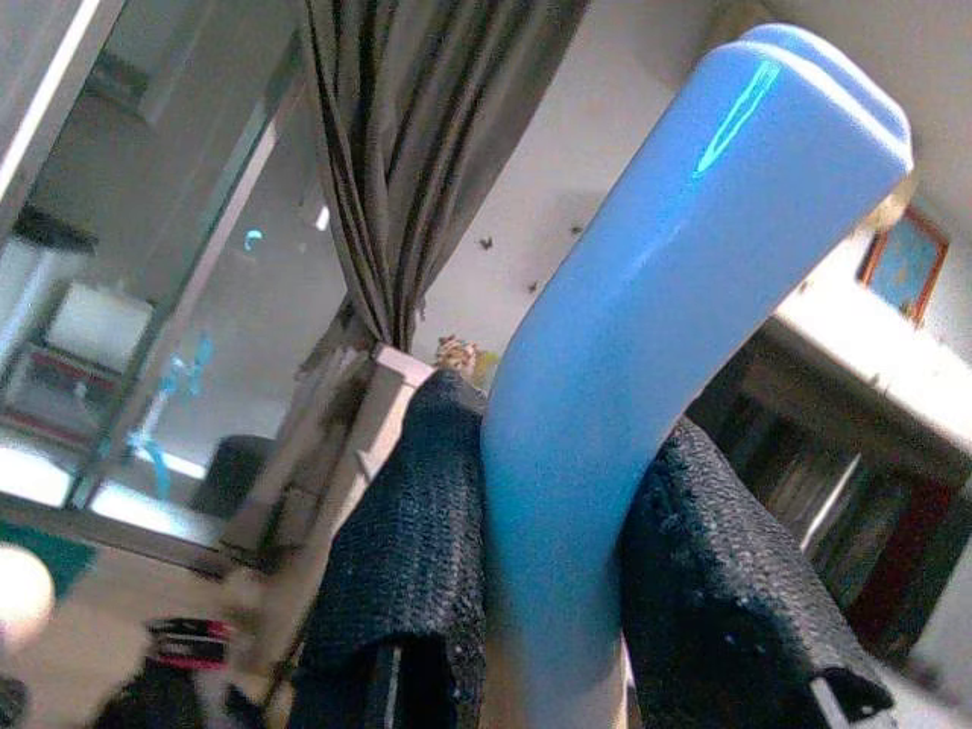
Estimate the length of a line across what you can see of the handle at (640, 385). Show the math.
Real span ≈ 7.9 cm
Edge pixels: (501, 646), (824, 43)
Span in the image = √((824 − 501)² + (646 − 43)²) = 684 px
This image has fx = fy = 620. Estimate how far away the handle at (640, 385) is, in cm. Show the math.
Depth = focal length × real span ÷ span in the image = 620 × 7.9 ÷ 684 = 7.2 cm
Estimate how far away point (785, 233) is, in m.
0.066
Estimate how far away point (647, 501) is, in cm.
6.8
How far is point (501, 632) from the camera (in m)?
0.076
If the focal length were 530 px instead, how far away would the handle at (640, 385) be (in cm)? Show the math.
Depth = focal length × real span ÷ span in the image = 530 × 7.9 ÷ 684 = 6.1 cm
